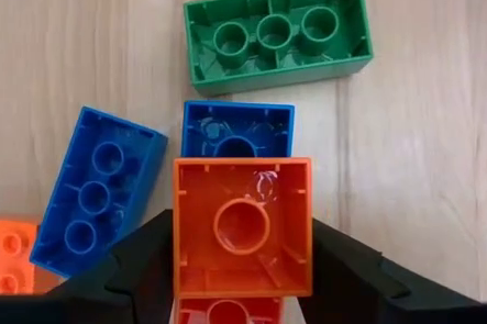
Suppose a radar at the camera lens pinged once. Would the echo off the orange block @ (242, 225) arrive after the echo off the blue block @ (97, 205)?
Answer:
no
If this image were rotated 180 degrees, which side of the blue block @ (97, 205) would the gripper be on, right or left?
Answer:
left
In the camera's view, should the gripper head left or right to get from the orange block @ (242, 225) to the blue block @ (97, 205)?
Answer:
left
Does the blue block @ (97, 205) fail to be farther from the camera than the orange block @ (242, 225)?
Answer:
no
